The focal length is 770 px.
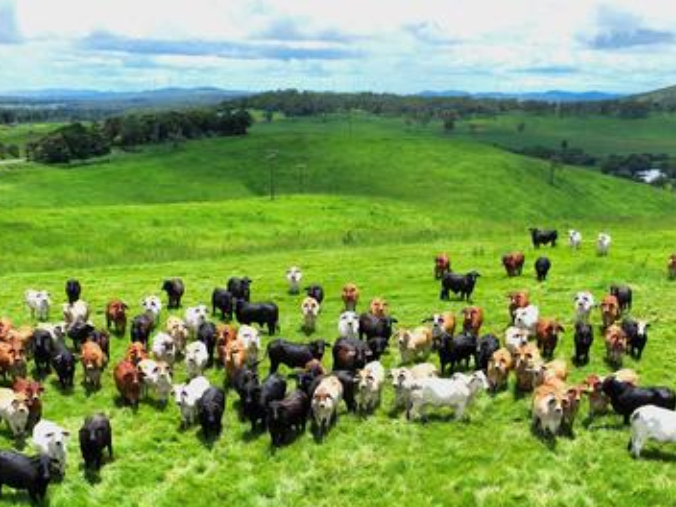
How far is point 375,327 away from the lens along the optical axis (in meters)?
26.5

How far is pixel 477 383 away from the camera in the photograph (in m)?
21.0

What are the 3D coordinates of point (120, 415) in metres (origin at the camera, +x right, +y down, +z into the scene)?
(-6.05, 4.50, 20.72)

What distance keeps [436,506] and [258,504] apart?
3782mm

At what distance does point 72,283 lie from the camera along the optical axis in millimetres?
34399

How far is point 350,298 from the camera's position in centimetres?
3202

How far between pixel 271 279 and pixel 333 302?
6570mm

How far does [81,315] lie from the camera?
28.0m

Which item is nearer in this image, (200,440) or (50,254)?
(200,440)

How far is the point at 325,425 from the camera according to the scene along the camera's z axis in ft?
65.0

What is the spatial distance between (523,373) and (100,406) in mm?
12084

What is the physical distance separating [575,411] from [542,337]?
6248 mm

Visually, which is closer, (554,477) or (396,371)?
(554,477)

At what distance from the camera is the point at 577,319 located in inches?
1154

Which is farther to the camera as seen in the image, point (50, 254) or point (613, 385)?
point (50, 254)

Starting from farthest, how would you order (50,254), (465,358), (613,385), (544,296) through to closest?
(50,254) → (544,296) → (465,358) → (613,385)

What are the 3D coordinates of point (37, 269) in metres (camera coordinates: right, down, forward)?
(-19.94, 1.08, 49.61)

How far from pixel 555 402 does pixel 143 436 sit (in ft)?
34.1

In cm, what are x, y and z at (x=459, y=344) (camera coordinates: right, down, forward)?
(376, 285, 2396)

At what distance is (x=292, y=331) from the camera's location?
2946 centimetres

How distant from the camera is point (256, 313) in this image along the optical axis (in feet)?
94.4

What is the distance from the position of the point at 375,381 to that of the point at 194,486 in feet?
19.7

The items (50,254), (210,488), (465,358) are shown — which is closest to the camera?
(210,488)
